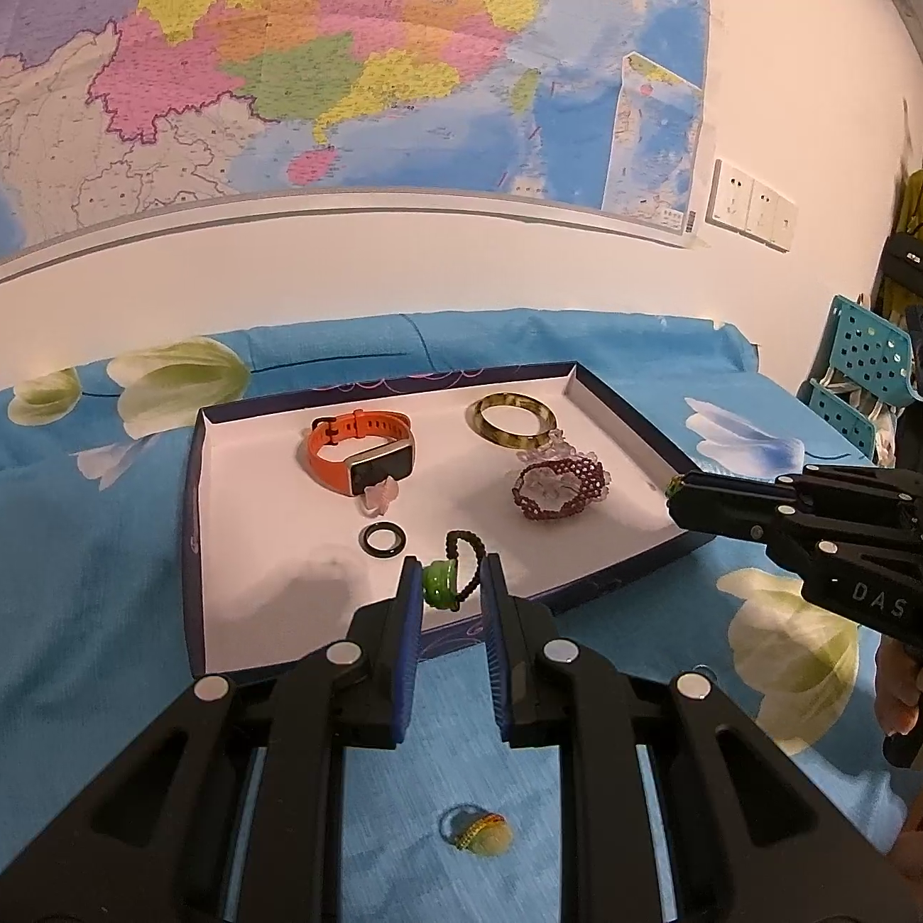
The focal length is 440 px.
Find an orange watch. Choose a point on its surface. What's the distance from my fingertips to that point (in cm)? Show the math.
Where the fingertips would meet: pixel (447, 571), depth: about 13.1 cm
Orange watch: pixel (347, 476), depth: about 23.4 cm
Forward = object depth - fingertip depth = 23.4 - 13.1 = 10.3 cm
Right of the fingertips: about -5.5 cm
Down from the fingertips: about -2.5 cm
Total distance = sqrt(forward^2 + right^2 + down^2) = sqrt(10.3^2 + (-5.5)^2 + (-2.5)^2) = 11.9 cm
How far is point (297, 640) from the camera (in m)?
0.17
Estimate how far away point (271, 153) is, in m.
0.24
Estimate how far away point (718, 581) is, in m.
0.22
